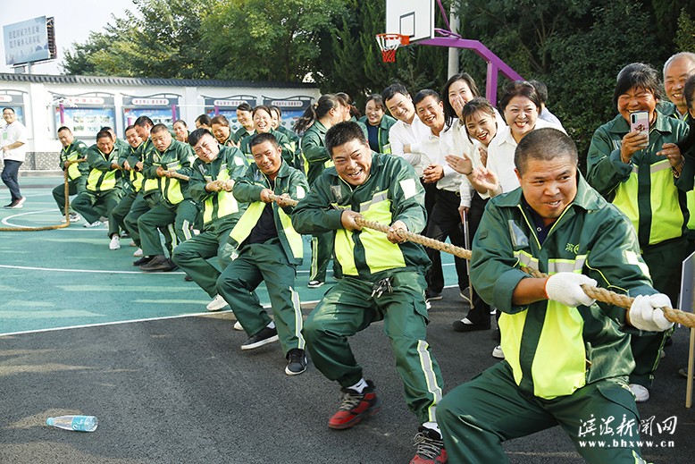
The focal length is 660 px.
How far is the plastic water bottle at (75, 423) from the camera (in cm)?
360.2
